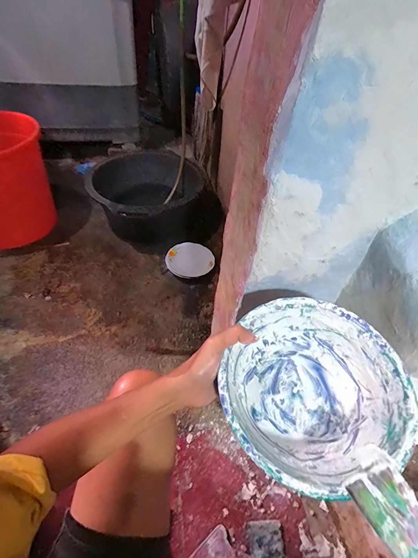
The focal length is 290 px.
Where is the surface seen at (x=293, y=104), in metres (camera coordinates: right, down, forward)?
(0.073, -0.150, 0.251)

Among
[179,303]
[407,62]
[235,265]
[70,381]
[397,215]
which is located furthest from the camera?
[179,303]

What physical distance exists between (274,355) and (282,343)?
0.065ft

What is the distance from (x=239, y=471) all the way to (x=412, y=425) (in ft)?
1.978

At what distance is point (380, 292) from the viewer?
0.412 meters

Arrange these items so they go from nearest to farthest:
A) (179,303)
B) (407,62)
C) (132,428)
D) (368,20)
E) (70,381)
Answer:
1. (368,20)
2. (407,62)
3. (132,428)
4. (70,381)
5. (179,303)

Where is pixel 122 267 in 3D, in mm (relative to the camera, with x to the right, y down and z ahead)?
(-373, -52, 1256)

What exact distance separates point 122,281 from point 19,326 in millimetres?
394

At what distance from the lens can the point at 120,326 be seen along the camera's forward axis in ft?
3.431

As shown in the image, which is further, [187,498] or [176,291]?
[176,291]

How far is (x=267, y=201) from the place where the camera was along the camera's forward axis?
12.76 inches

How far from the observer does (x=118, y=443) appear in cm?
33.6

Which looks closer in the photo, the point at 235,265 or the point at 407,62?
the point at 407,62

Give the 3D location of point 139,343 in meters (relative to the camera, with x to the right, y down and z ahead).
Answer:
(-0.242, 0.222, 1.007)

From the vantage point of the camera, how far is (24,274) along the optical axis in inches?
45.32

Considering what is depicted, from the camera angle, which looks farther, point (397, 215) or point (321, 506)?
point (321, 506)

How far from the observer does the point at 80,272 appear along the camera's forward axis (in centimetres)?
121.8

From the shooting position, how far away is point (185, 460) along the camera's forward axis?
30.00 inches

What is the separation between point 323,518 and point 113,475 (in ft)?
1.853

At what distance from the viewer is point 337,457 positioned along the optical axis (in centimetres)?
31.5

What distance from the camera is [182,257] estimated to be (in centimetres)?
122.9

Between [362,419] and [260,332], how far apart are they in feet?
0.490

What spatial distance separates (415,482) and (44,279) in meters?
1.233
